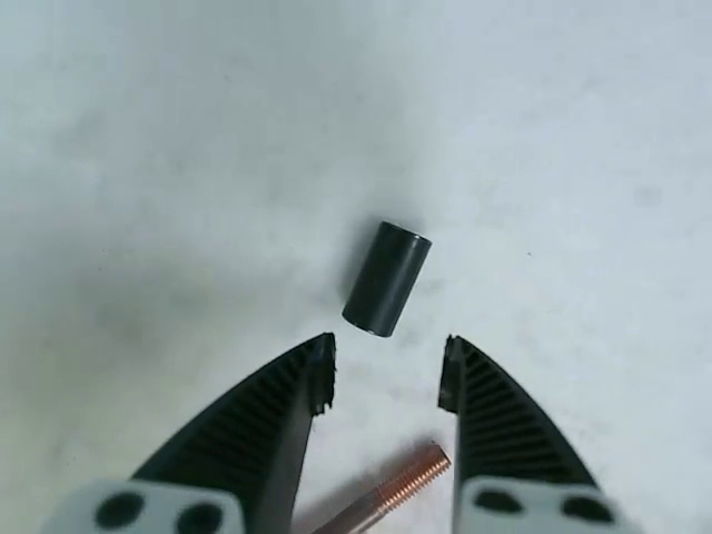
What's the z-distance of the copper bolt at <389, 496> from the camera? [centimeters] The z-distance from the camera to the copper bolt at <389, 496> is 16.9 cm.
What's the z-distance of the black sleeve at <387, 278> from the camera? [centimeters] The z-distance from the camera to the black sleeve at <387, 278> is 14.9 cm.
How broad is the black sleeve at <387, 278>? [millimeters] The width across the black sleeve at <387, 278> works out to 17 mm.
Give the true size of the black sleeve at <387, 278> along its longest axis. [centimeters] Tip to tip, the black sleeve at <387, 278> measures about 3.3 cm.
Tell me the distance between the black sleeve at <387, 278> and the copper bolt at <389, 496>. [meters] Straight-line distance, the black sleeve at <387, 278> to the copper bolt at <389, 496>: 0.076 m.
